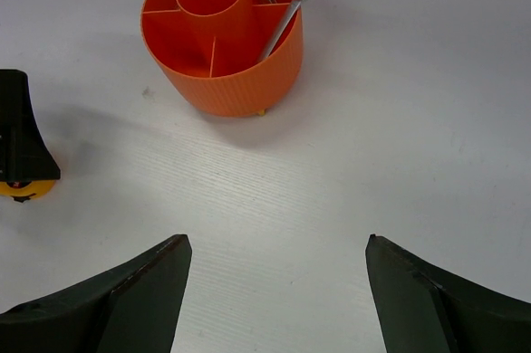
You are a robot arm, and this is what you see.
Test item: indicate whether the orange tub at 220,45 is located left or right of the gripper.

left

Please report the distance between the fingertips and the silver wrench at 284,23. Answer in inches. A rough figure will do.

9 in

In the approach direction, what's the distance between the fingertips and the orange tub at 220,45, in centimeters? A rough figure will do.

23 cm

